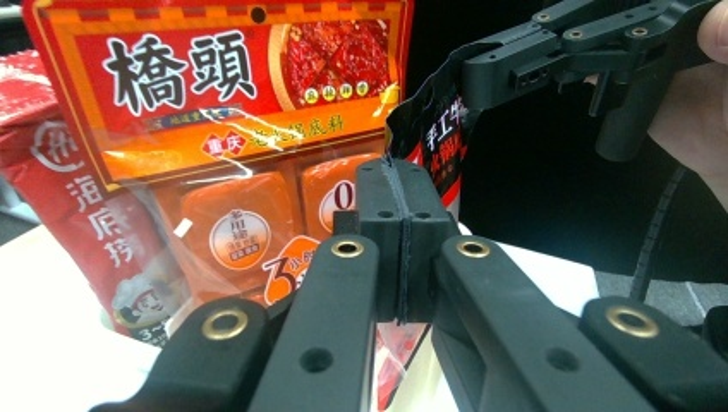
<question>What's the depth of pixel (309,112) in this frame? Answer in meters. Roughly is fine.</question>
<answer>0.22 m</answer>
<question>What's the depth of pixel (122,261) in this frame? Answer in meters. Roughly is fine.</question>
<answer>0.22 m</answer>
<question>What's the depth of pixel (139,311) in this frame? Answer in meters. Roughly is fine.</question>
<answer>0.23 m</answer>
<question>What's the depth of pixel (16,186) in this frame? Answer in meters. Roughly is fine.</question>
<answer>0.17 m</answer>
<question>What's the depth of pixel (38,208) in this frame? Answer in meters. Roughly is fine.</question>
<answer>0.18 m</answer>
